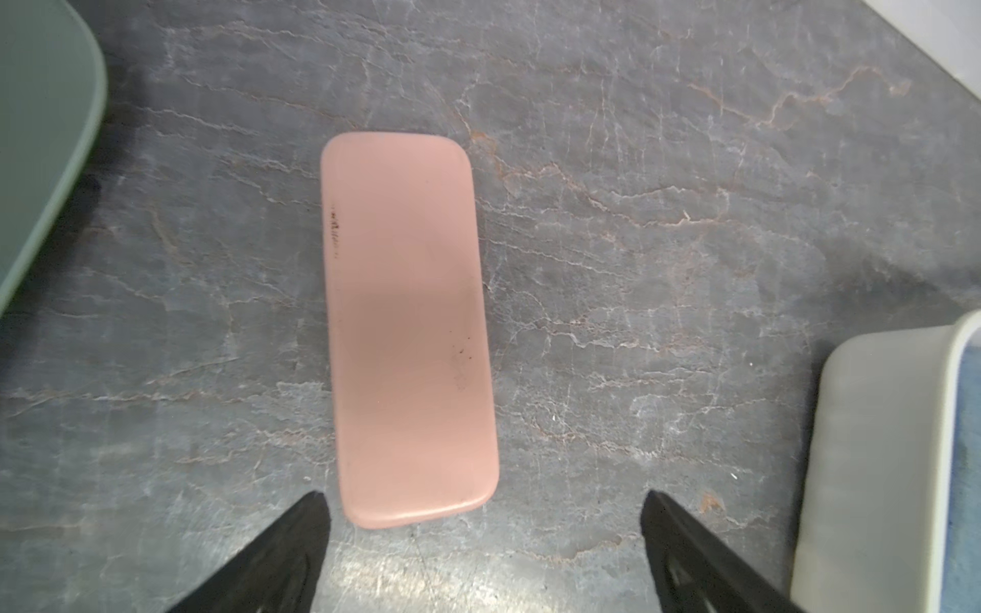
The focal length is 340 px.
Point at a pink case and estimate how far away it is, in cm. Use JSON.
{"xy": [410, 358], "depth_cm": 15.1}
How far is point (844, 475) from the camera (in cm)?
21.4
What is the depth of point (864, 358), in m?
0.226
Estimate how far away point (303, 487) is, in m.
0.163
